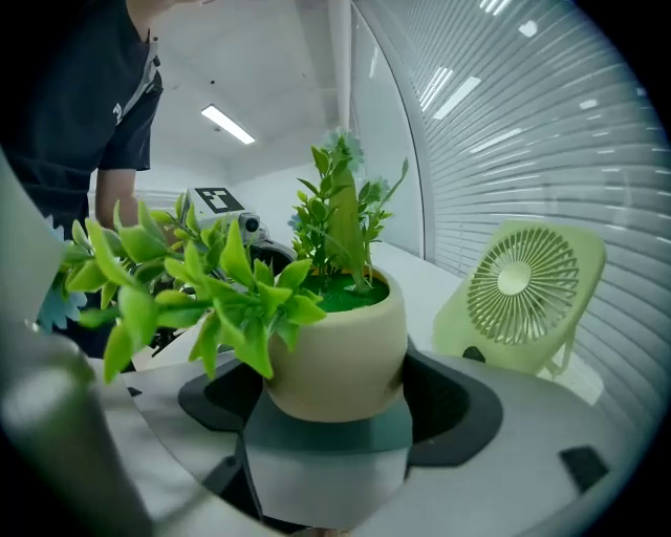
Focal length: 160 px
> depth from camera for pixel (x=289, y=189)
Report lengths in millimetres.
The depth is 2376 millimetres.
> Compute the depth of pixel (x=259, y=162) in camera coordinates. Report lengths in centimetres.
It's about 221.6 centimetres away.
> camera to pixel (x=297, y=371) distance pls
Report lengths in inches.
Pixel (x=297, y=371) sits about 2.7 inches away.
